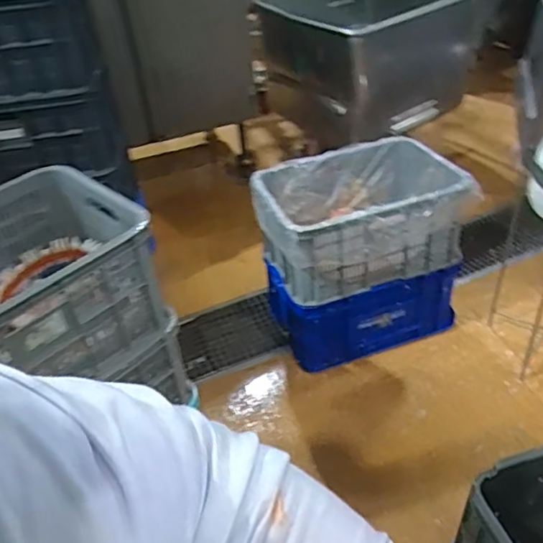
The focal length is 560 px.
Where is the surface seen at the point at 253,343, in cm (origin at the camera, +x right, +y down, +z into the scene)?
(-5.9, 23.4, 182.2)

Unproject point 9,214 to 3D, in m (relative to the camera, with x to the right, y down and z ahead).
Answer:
(-0.533, -0.116, 1.146)

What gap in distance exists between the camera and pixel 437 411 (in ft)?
5.042

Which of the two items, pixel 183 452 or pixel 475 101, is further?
pixel 475 101

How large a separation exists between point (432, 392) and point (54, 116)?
50.95 inches

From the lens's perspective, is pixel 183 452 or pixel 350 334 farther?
pixel 350 334

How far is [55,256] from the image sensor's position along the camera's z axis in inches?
45.84

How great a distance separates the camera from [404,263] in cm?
157.6

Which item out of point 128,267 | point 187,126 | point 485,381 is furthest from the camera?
point 187,126

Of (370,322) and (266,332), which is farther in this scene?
(266,332)

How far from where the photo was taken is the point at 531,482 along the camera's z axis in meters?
0.962

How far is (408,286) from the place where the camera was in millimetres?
1605

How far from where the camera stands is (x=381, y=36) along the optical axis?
2151mm

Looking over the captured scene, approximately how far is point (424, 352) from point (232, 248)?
2.707ft

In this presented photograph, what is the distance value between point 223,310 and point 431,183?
0.781m

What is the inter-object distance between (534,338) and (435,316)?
28.6cm

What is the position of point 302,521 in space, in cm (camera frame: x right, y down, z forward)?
(1.3, 10.7, 24.1)

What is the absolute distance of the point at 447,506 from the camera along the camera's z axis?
131.9 cm

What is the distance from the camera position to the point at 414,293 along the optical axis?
162.1 cm

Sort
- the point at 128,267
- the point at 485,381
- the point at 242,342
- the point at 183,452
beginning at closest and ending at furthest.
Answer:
the point at 183,452
the point at 128,267
the point at 485,381
the point at 242,342

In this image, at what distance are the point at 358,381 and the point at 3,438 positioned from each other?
1.500m

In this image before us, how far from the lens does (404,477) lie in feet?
4.568

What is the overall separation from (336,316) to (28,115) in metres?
0.997
